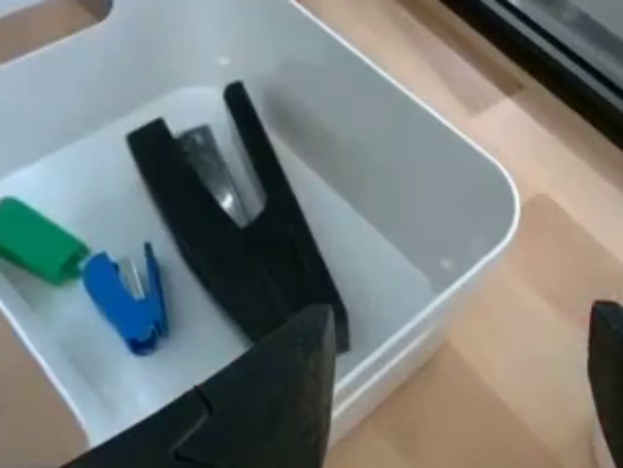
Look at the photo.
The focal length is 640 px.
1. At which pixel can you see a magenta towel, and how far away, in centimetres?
I don't see any magenta towel in this image.
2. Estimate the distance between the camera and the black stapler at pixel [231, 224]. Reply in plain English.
The camera is 24.4cm from the black stapler at pixel [231, 224].
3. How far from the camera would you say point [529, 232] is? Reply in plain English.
Estimated at 28.1cm.
